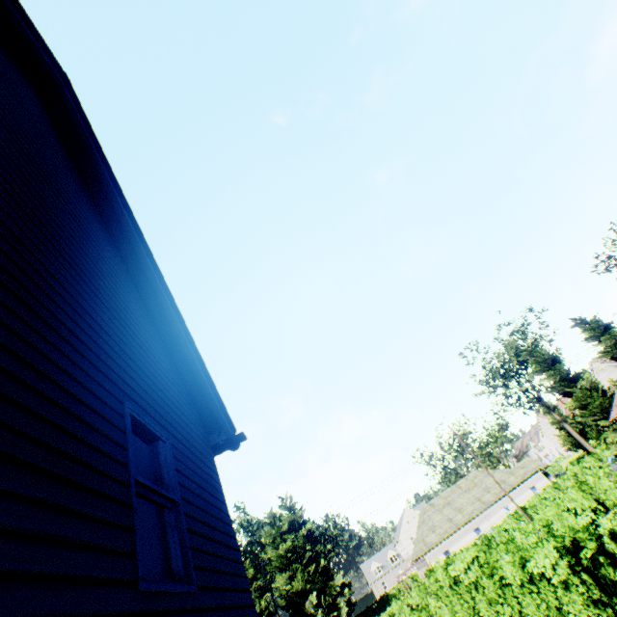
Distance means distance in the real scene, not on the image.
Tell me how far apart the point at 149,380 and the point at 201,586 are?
7.64 feet

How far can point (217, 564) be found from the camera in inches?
141

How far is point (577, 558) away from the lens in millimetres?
7828

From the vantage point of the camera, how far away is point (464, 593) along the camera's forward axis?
45.1 ft

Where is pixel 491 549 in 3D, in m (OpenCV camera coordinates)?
(7.79, 10.30, 13.16)

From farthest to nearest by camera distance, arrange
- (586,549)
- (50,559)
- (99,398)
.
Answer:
(586,549) > (99,398) > (50,559)

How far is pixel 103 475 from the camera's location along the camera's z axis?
7.39ft

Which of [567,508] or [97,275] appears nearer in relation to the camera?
[97,275]

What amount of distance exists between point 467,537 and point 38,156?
52.7m

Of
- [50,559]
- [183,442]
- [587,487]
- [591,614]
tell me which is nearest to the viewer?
[50,559]

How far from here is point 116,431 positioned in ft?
8.84

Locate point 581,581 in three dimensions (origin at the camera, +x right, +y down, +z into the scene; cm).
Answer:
(728, 728, 822)

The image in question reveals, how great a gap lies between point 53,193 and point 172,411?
3.15 m

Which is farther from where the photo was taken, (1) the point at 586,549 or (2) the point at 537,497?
(2) the point at 537,497

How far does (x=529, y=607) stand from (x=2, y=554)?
49.0ft

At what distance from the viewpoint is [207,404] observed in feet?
19.4

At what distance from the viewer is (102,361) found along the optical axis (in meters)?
3.03

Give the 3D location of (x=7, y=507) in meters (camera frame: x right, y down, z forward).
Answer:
(-1.41, 0.93, 1.44)

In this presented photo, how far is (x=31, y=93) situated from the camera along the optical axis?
459 cm

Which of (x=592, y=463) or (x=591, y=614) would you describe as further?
(x=592, y=463)

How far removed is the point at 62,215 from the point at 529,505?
153 ft

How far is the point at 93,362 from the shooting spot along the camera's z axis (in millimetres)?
2838

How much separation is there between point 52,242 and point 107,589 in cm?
300
